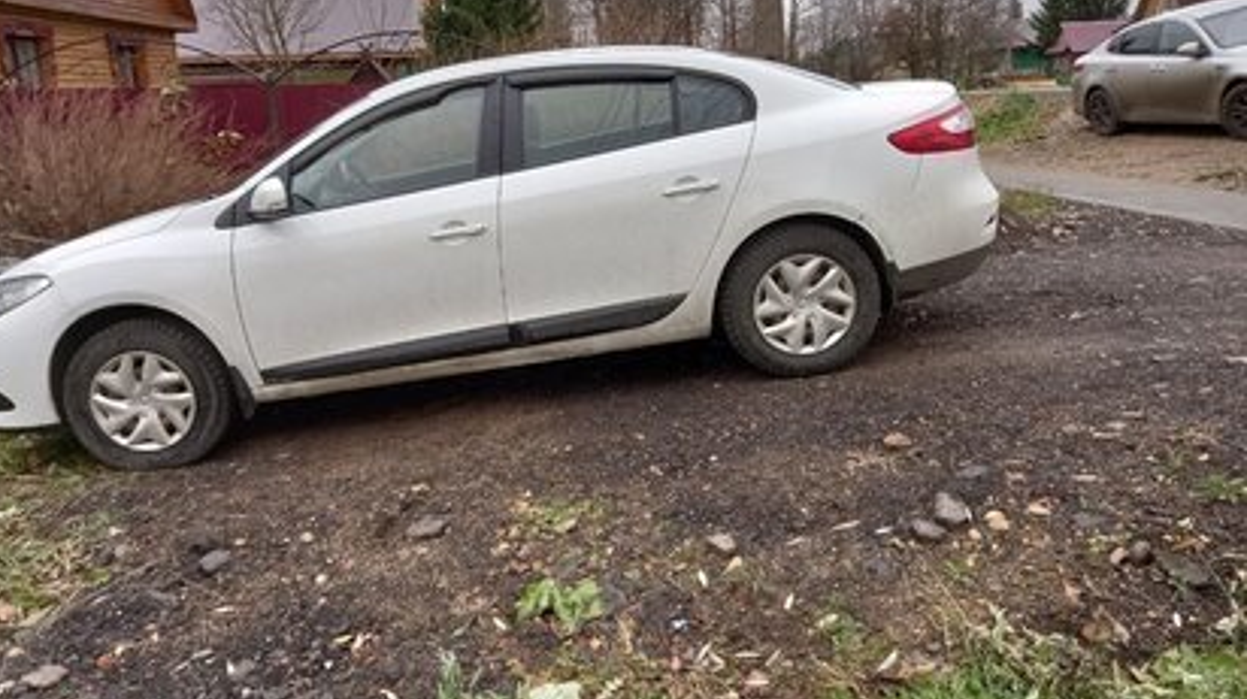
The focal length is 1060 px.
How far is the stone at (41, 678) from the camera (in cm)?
312.3
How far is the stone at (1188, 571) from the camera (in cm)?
300.7
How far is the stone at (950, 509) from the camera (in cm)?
342.4
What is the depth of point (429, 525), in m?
3.775
